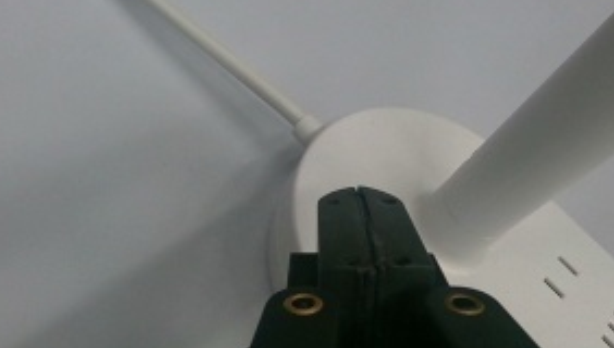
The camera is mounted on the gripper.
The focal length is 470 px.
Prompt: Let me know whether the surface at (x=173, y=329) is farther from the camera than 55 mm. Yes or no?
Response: Yes

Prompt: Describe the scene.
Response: A dark gripper with two brass-coloured ring fittings reaches in from the bottom edge, over a white rounded base on a pale surface. A thick white post rises from the base toward the upper right, and a white cord runs off to the upper left. Slots like those of a power outlet are visible at the lower right.

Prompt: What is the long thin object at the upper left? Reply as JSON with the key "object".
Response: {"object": "white cable"}

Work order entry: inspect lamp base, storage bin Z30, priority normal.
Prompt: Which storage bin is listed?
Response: The storage bin listed is Z30.

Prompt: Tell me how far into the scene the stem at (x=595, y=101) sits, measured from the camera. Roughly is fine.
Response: Approx. 93 mm

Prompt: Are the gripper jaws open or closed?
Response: Closed

